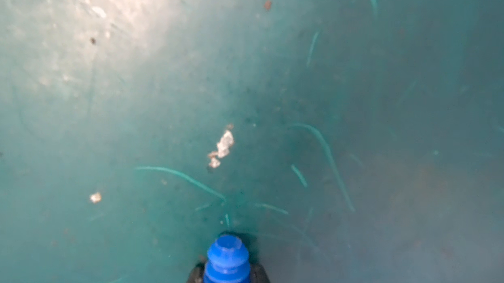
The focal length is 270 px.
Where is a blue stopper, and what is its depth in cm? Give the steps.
Position in the image: (226, 270)
Edge pixels: (203, 279), (249, 280)
Apparent size = sqrt((249 - 203)^2 + (280 - 279)^2) = 46 px
True size: about 1.4 cm
Distance from the camera = focal length * true size / apparent size = 270 * 1.4 / 46 = 8.2 cm
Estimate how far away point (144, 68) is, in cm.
7.5
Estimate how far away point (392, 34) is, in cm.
7.4
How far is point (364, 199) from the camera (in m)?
0.088
